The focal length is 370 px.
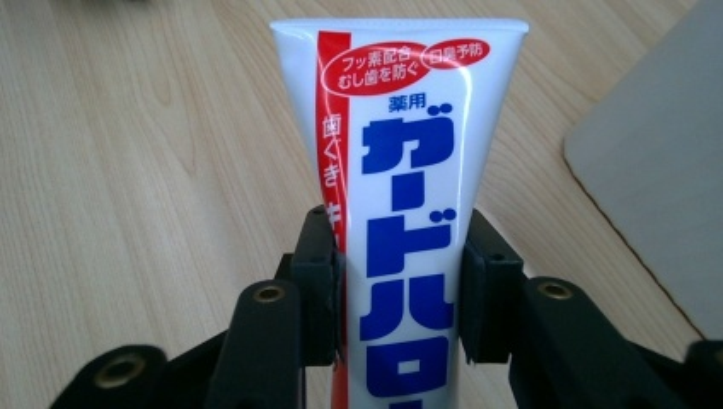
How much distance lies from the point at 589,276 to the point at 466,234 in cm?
14.3

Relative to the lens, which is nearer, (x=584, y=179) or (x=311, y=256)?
(x=311, y=256)

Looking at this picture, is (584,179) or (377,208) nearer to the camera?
(377,208)

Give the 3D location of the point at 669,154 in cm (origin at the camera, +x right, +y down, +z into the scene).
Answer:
(12.1, -2.0, 14.5)

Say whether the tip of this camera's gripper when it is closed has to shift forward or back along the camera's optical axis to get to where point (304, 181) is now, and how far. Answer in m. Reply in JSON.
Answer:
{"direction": "forward", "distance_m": 0.087}

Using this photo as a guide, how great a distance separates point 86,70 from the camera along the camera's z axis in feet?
0.722

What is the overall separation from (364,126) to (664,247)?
6.78 inches

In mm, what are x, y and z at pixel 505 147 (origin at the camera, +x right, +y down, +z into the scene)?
(82, -32, 209)

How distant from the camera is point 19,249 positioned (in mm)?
183

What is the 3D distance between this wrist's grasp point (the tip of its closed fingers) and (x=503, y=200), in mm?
110

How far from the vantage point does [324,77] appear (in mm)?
71

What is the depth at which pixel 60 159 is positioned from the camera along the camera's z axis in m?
0.200

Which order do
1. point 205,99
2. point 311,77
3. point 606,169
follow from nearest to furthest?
point 311,77 < point 606,169 < point 205,99

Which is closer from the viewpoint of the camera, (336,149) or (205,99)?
(336,149)

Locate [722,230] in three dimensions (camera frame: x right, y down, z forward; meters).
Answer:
(0.138, 0.010, 0.140)

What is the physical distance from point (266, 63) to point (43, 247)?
15.3 centimetres

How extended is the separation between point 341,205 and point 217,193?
0.139 meters

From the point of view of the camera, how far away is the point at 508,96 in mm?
221

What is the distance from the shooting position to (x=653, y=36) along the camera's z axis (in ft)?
0.784

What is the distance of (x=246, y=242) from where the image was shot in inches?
7.38

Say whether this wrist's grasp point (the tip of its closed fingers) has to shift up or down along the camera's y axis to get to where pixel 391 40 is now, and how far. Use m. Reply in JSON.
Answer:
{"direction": "up", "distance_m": 0.037}

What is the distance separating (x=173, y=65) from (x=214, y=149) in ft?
0.214

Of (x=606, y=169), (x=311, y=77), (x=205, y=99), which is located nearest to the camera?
(x=311, y=77)

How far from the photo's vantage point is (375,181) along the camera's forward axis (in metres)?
0.075

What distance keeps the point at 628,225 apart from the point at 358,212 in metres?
0.169

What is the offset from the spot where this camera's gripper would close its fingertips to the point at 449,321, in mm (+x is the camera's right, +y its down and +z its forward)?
(11, 19, -31)

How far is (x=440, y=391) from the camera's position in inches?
3.31
